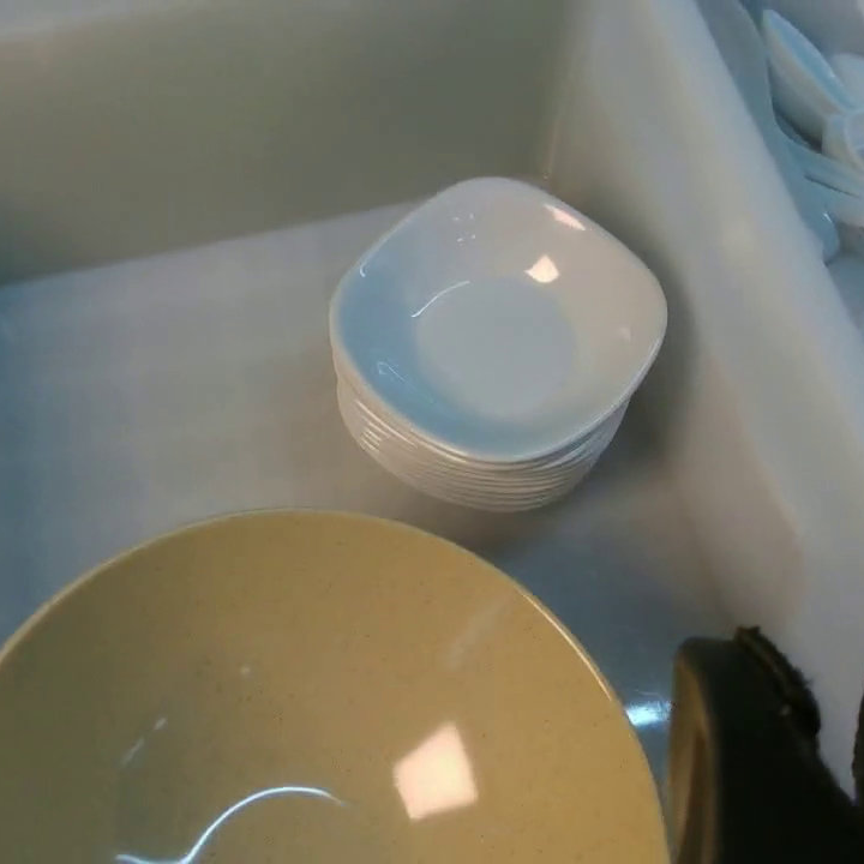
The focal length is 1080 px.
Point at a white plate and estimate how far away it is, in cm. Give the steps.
Position in the image: (497, 310)
Edges: (384, 238), (614, 410)
Apparent span = √((614 − 384)² + (410 − 238)²) = 287 px
Actual span ≈ 12.6 cm
Distance from the camera = focal length × actual span ÷ apparent span = 1080 × 12.6 ÷ 287 = 47.4 cm
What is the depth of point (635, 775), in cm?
35.0
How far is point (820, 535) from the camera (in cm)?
39.6
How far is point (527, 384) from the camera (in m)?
0.46
